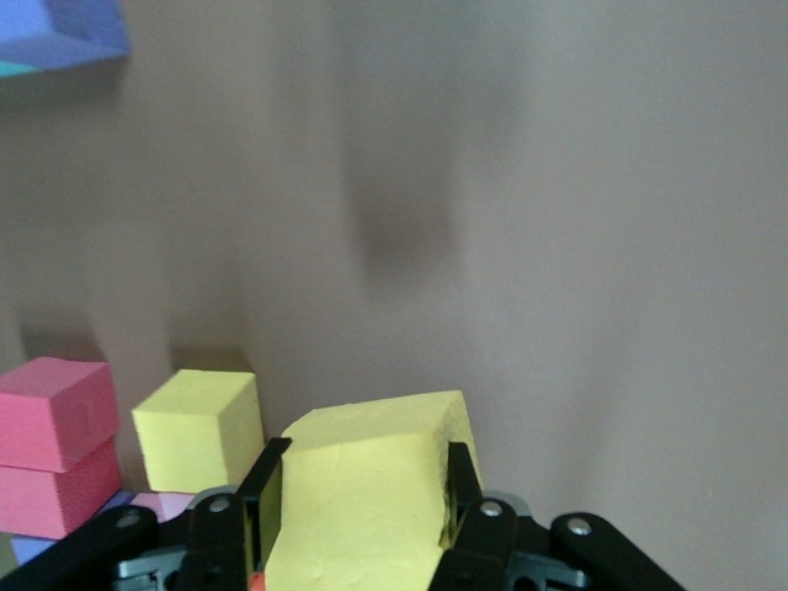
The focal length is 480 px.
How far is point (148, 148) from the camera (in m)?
0.32
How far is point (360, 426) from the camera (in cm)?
15.0
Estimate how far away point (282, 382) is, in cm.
35.7
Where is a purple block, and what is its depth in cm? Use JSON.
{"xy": [44, 33], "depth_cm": 24.6}
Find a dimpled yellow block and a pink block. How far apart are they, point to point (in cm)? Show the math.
Dimpled yellow block: at (198, 425), depth ≈ 30.6 cm
Pink block: at (58, 406), depth ≈ 32.7 cm
Offset in the image plane ≈ 10.7 cm
Depth offset = 32.7 − 30.6 = 2.1 cm
Total distance = √(offset in the image plane² + depth offset²) = √(10.7² + 2.1²) = 10.9 cm
